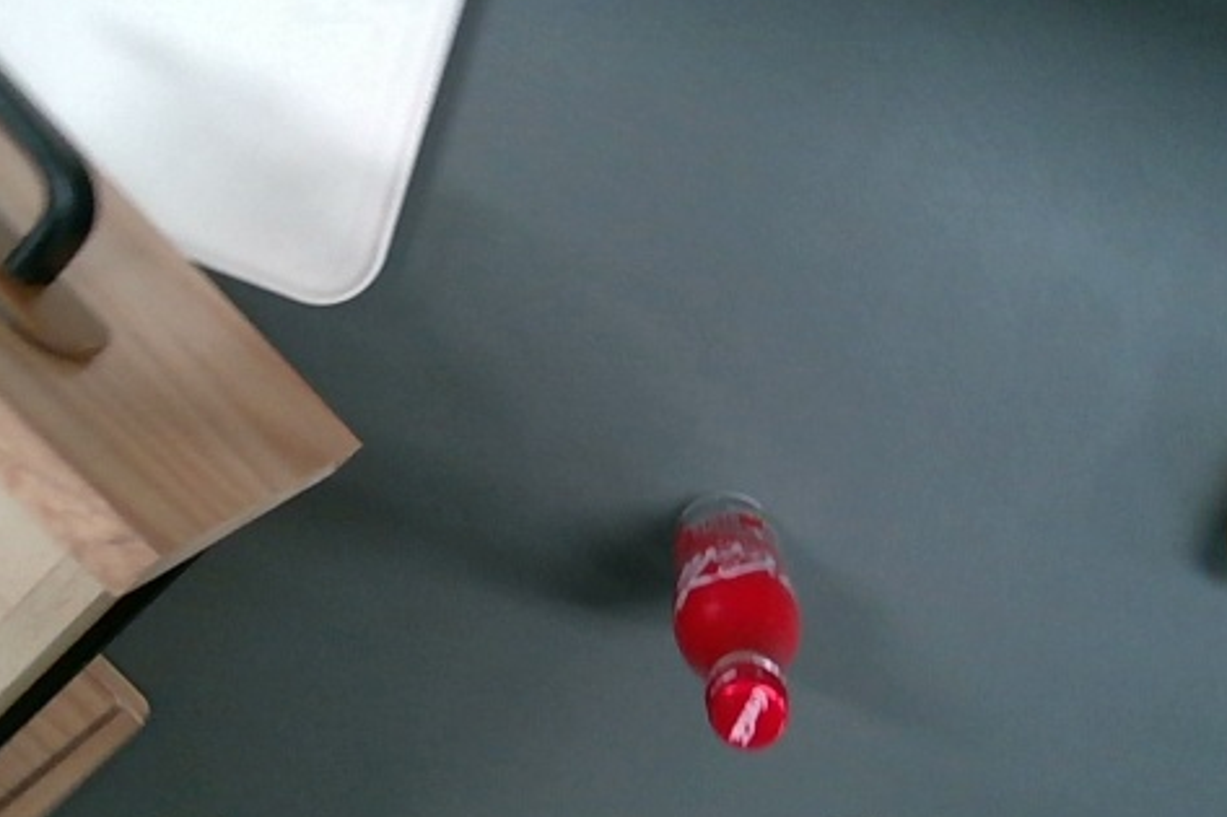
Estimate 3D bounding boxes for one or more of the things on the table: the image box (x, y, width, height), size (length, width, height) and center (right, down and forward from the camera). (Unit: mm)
1. red soda bottle: [674, 493, 128, 257]; [47, 42, 188]; [50, 74, 420] mm

